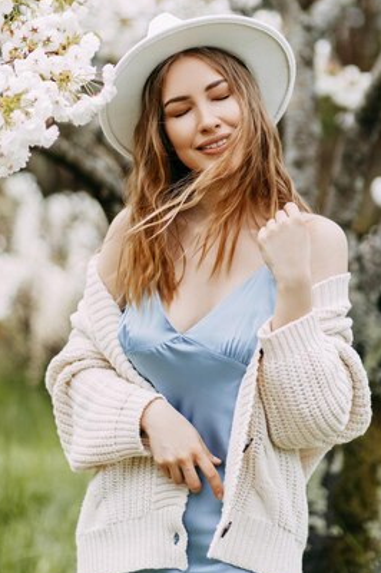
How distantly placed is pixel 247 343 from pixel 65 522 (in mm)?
2921

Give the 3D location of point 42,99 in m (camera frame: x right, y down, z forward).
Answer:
(-0.24, -0.30, 1.92)

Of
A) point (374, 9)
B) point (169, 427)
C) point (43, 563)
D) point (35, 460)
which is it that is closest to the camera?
point (169, 427)

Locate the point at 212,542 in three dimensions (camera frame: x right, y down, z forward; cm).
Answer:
(4, 44, 208)

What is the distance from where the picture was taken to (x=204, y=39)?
2.39m

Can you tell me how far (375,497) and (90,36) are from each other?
1909 millimetres

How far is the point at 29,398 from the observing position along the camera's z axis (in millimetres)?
7751

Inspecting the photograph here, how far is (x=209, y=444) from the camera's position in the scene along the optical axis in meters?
2.20

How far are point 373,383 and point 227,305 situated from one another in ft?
4.58

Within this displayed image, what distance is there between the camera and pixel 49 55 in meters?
2.07

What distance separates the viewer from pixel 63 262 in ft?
28.1

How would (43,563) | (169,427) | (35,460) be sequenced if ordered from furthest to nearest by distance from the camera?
1. (35,460)
2. (43,563)
3. (169,427)

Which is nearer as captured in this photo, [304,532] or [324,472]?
[304,532]

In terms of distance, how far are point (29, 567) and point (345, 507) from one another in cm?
113

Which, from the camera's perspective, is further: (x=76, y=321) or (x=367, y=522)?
(x=367, y=522)

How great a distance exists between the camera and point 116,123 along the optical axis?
256 centimetres

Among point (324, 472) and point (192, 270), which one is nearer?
point (192, 270)

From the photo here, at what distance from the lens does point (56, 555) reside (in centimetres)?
437

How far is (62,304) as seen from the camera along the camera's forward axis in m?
7.73

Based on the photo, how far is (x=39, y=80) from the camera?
76.6 inches

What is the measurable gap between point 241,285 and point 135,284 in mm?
222

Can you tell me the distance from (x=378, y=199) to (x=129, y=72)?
4.23ft

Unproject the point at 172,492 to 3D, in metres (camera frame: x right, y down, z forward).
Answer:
(-0.03, 0.37, 2.17)
